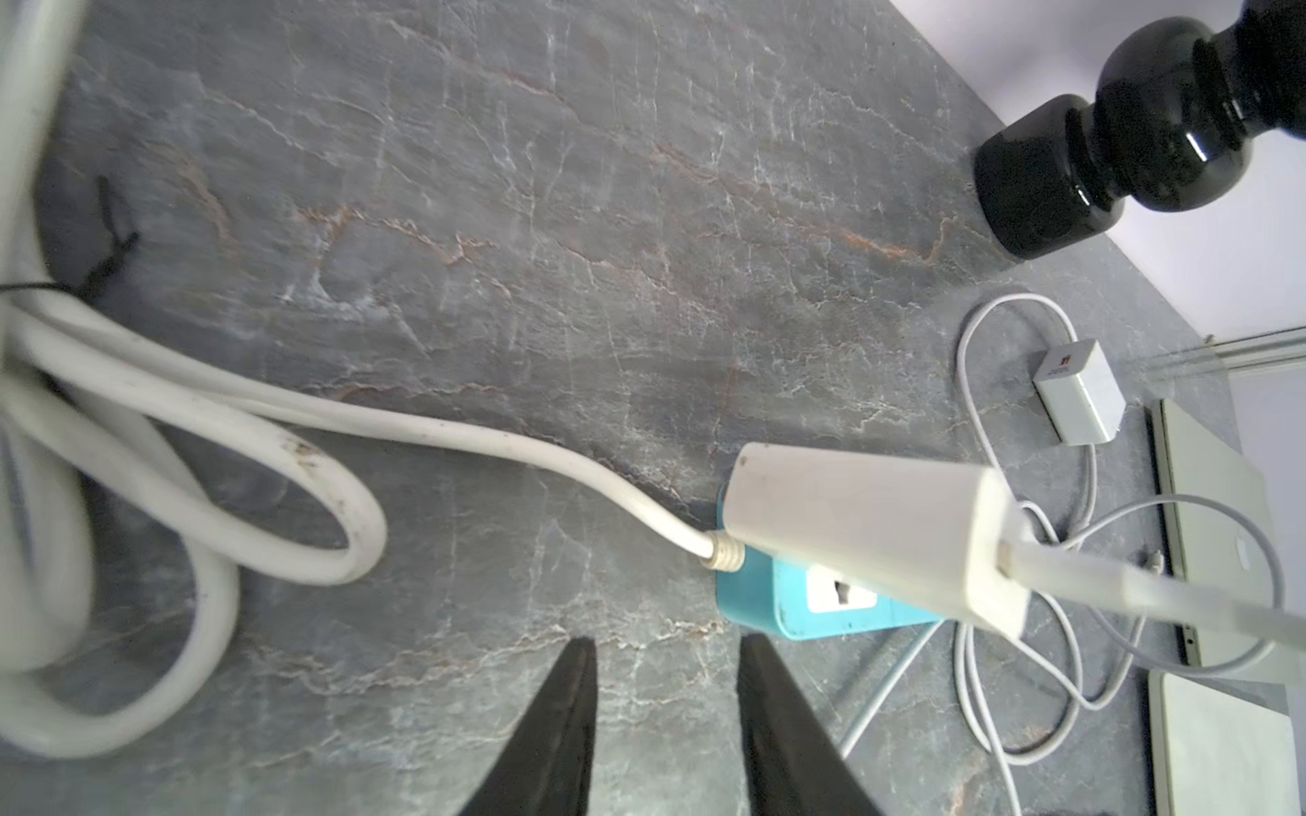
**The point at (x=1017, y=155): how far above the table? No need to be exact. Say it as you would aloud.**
Three centimetres.

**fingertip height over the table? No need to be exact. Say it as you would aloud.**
Six centimetres.

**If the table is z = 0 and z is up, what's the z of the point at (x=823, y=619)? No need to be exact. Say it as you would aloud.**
Three centimetres.

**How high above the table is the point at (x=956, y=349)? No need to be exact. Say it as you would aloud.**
Zero centimetres.

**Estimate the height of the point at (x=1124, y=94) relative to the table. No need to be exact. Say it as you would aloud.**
Eight centimetres.

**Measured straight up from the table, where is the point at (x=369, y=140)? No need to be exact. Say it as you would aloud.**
Zero centimetres.

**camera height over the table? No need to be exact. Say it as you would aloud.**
Fifteen centimetres.

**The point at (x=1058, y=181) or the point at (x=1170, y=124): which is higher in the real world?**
The point at (x=1170, y=124).

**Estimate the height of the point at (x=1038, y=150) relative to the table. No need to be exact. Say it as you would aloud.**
Four centimetres.

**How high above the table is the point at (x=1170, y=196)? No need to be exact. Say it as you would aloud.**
Eight centimetres.

